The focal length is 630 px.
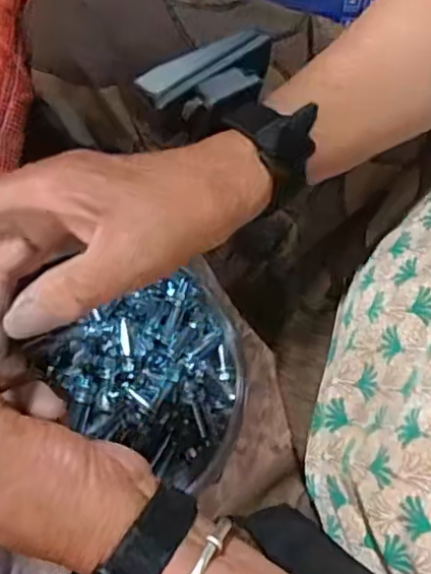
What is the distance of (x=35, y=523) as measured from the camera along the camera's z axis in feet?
0.96

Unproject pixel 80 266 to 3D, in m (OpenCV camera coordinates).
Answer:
(-0.054, -0.009, 0.251)

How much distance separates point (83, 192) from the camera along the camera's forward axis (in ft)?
0.84

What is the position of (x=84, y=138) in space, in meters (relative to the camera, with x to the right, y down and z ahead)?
(-0.101, -0.115, 0.470)

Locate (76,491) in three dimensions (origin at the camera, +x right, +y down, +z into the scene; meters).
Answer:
(-0.063, 0.089, 0.295)

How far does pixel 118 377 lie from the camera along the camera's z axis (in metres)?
0.56

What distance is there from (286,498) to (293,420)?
68 mm

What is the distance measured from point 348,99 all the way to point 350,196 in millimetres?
133

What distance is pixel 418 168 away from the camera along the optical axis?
1.355ft

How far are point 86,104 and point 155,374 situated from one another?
248 mm

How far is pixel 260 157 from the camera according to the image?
282 millimetres

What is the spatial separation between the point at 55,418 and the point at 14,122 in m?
0.21

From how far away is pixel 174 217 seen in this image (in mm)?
259

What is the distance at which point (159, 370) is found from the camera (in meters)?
0.57

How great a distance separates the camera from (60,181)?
0.26 metres

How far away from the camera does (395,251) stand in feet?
1.25
